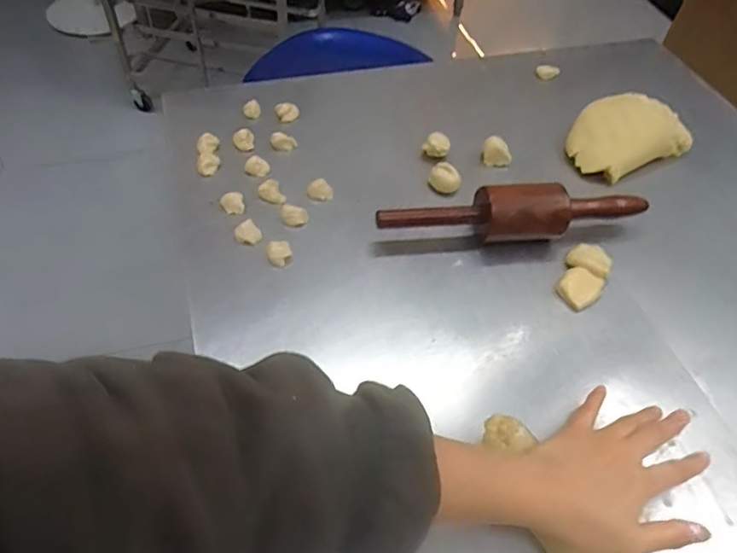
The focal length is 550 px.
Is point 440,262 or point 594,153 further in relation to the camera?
point 594,153

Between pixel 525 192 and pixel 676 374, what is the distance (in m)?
0.228

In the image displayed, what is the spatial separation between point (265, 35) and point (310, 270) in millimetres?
1655

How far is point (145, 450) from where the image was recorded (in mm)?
216

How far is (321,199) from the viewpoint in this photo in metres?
0.626

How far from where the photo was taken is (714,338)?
0.552 metres

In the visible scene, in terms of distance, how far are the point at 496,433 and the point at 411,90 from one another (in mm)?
534

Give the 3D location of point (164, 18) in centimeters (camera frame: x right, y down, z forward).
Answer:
(-71.2, -89.9, 190.3)

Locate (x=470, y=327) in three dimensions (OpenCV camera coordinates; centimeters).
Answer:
(10.0, 5.0, 53.4)

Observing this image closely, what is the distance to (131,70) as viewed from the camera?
1.842 m

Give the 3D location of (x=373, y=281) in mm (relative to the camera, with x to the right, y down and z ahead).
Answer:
(5, 5, 561)

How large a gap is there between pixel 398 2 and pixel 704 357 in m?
2.445

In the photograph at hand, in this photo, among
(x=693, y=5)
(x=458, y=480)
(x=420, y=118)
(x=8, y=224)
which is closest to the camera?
(x=458, y=480)

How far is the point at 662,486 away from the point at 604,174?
15.89 inches

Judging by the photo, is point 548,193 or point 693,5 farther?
point 693,5

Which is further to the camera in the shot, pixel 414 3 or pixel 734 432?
pixel 414 3

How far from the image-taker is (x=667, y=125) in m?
0.702

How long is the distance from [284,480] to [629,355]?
41.0 centimetres

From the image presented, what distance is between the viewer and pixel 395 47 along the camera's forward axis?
1248 mm

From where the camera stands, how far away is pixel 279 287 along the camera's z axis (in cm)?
55.0

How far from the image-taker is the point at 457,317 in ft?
1.768

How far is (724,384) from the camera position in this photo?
1.692 ft

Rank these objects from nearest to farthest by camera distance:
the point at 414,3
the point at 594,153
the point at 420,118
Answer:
1. the point at 594,153
2. the point at 420,118
3. the point at 414,3
